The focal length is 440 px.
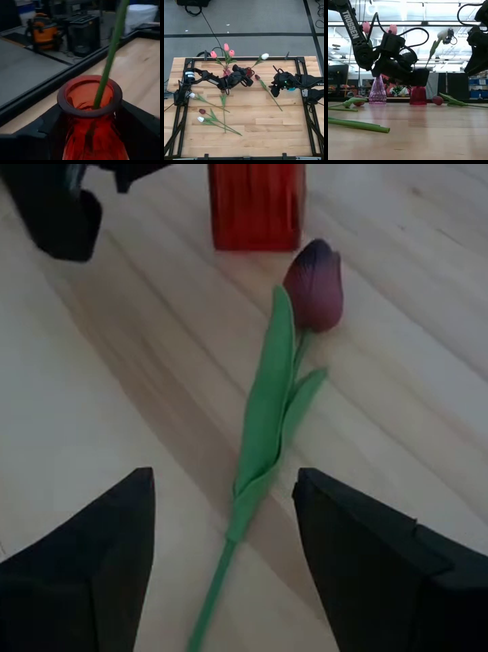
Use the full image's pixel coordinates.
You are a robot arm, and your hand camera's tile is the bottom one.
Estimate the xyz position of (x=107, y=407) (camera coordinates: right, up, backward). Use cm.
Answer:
(-7.4, 0.0, -23.2)

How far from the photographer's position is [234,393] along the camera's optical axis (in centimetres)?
23.1

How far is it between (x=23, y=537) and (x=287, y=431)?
142 mm

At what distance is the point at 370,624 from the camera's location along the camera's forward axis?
75 mm

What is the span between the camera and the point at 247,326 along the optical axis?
0.808 feet

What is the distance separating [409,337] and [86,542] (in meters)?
0.211

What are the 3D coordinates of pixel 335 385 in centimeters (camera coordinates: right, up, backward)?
(4.5, 1.1, -22.9)

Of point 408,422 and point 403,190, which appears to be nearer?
point 408,422

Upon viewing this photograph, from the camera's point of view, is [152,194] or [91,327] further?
[152,194]

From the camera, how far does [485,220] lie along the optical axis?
0.861 ft

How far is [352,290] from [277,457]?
0.106 m

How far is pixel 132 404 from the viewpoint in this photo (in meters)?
0.232

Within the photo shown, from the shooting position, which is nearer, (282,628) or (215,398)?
(282,628)

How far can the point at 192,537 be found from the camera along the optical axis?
204 millimetres

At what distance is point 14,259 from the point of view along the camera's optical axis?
0.279 m

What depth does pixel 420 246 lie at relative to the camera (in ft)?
0.849

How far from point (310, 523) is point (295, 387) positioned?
0.134 m
